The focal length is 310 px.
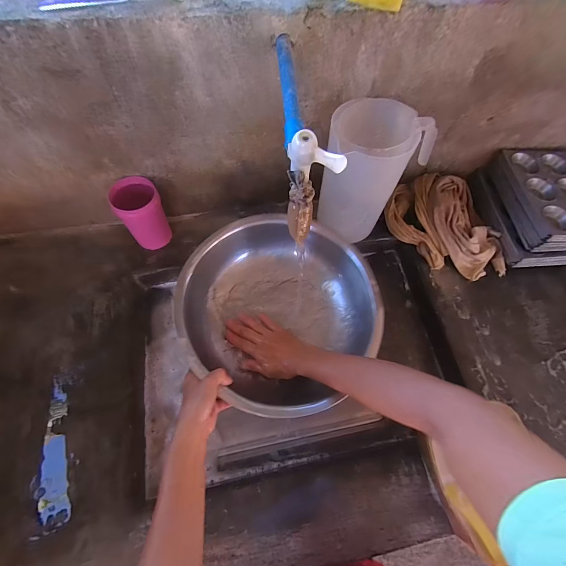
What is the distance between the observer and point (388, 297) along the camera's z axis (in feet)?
2.401

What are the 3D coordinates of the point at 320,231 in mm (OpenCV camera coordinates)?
(67, -94, 565)

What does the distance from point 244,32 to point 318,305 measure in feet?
1.446

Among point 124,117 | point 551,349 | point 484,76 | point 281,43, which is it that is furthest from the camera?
point 551,349

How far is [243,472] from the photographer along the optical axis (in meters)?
0.577

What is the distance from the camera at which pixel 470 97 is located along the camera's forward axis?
592 mm

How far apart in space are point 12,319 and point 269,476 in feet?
1.895

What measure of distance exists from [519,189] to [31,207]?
1042 millimetres

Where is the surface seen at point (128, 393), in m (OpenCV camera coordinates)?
(-0.286, 0.206, 0.579)

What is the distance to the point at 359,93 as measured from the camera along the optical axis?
54.5 centimetres

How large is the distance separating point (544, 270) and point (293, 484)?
0.701 m

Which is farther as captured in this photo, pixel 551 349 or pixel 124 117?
pixel 551 349

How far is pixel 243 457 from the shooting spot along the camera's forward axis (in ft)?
1.952

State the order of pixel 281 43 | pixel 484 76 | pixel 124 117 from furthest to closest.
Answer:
pixel 484 76
pixel 124 117
pixel 281 43

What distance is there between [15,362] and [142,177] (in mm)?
424

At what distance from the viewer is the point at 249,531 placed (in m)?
0.485

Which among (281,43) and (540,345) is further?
(540,345)

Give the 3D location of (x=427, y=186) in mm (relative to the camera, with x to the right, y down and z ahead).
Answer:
(332, -221, 715)

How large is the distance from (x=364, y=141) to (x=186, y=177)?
368 mm

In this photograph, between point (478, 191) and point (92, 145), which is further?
point (478, 191)

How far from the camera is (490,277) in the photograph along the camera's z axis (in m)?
0.700

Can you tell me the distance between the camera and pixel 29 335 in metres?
0.604

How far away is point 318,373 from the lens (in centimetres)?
45.9
